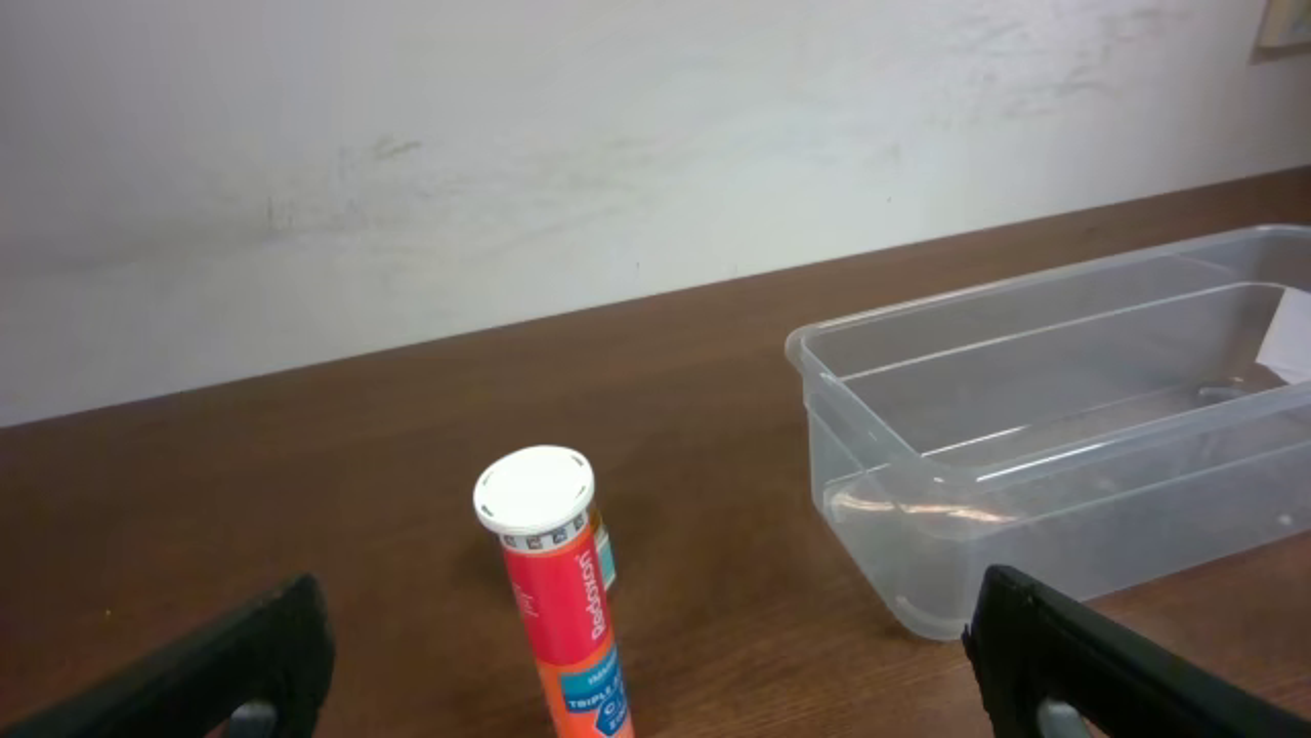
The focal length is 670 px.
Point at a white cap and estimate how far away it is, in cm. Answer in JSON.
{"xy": [535, 488], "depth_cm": 18.3}
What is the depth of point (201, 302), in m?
0.553
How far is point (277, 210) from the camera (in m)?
0.537
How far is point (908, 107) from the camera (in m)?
0.631
